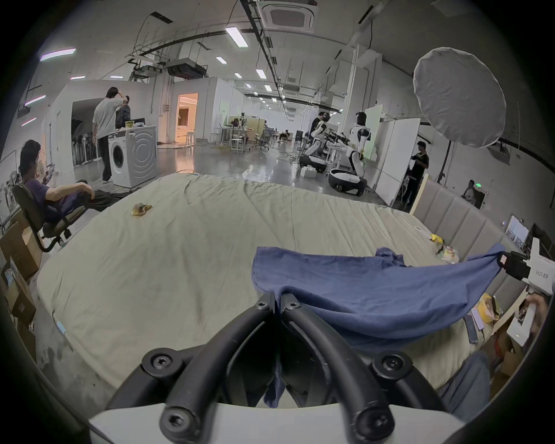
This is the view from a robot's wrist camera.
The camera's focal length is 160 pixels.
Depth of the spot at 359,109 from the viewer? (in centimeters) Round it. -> 443 centimeters.
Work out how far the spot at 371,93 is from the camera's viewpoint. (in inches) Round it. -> 160 inches.
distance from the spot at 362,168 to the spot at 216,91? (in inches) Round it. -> 242 inches.
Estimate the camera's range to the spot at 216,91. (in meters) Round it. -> 4.84 meters.
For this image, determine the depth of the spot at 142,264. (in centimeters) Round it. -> 34 centimeters.
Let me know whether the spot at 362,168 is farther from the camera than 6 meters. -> No.
